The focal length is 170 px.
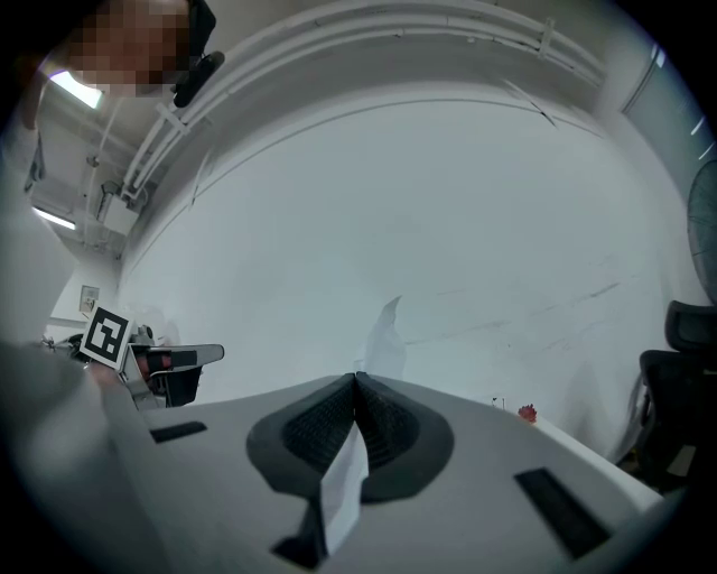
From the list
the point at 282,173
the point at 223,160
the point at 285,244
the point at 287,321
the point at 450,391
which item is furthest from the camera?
the point at 223,160

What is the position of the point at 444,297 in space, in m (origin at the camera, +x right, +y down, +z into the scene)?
(0.227, 0.026, 0.413)

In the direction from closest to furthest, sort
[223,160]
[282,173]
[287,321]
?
1. [287,321]
2. [282,173]
3. [223,160]

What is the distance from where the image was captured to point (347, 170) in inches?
22.38

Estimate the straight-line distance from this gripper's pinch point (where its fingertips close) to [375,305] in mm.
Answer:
351

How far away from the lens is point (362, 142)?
58.6 centimetres

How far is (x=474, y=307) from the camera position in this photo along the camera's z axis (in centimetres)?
38.9

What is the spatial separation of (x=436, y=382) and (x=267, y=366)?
0.517 meters

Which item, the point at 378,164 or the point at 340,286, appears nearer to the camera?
the point at 340,286

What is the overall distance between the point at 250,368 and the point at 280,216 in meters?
0.576

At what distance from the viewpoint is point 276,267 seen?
0.555 meters

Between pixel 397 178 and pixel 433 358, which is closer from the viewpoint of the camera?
pixel 433 358

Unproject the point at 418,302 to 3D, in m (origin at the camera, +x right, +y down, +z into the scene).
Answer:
(0.160, 0.038, 0.428)

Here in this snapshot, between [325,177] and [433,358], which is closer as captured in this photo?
[433,358]

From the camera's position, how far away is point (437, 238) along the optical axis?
447 millimetres

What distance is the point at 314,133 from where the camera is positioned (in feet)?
2.200

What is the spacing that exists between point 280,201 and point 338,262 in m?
0.400

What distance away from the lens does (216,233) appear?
690 mm

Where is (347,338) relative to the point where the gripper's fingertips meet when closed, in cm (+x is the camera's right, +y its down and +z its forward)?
(-2.0, 8.5, 34.6)

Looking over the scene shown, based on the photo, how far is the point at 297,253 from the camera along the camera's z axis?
54.5 cm

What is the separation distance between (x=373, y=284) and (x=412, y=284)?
10.7cm

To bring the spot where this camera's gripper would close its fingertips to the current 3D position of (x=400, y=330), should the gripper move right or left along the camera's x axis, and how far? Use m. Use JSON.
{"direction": "right", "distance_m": 0.119}

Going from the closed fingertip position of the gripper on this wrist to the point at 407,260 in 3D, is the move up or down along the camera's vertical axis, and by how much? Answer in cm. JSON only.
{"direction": "up", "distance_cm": 12.9}

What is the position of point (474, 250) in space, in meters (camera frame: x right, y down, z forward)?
(0.330, -0.105, 0.415)

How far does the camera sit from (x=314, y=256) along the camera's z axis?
1.729 ft

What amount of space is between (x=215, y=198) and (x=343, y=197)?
86.8cm

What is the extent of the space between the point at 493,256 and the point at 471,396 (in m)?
0.386
